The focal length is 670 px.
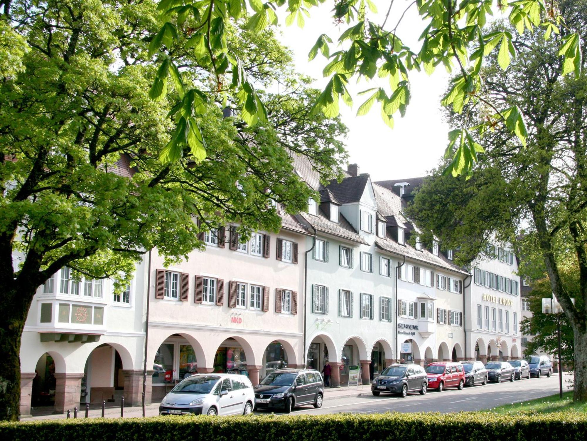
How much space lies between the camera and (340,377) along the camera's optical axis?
44125 millimetres

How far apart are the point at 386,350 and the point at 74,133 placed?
36675 mm

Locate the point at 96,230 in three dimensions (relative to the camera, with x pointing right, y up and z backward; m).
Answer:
(-4.04, -0.21, -13.80)

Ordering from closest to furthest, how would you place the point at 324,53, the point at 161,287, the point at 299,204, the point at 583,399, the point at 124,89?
the point at 324,53, the point at 124,89, the point at 299,204, the point at 583,399, the point at 161,287

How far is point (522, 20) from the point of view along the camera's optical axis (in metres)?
6.74

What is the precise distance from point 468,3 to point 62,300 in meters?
20.8

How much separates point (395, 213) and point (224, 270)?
25.0 meters

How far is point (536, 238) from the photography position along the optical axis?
79.4ft

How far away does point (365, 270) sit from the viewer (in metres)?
44.9

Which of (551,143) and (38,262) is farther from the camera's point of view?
(551,143)

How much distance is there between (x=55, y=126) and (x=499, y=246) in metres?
18.3

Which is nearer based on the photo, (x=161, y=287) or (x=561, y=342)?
(x=161, y=287)

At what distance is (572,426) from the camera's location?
918cm

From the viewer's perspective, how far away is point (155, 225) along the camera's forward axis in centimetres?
1449

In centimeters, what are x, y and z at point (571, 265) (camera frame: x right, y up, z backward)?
(1751, -282, -4225)

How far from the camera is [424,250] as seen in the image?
55562mm

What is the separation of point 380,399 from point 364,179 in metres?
17.5

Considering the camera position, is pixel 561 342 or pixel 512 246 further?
pixel 561 342

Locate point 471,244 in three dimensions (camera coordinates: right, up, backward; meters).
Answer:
(6.90, -0.94, -26.03)

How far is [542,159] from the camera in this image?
903 inches

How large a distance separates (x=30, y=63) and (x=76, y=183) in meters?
2.71

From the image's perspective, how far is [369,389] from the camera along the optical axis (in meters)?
40.5

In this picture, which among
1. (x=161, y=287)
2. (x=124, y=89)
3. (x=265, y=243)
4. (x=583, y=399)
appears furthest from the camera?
(x=265, y=243)
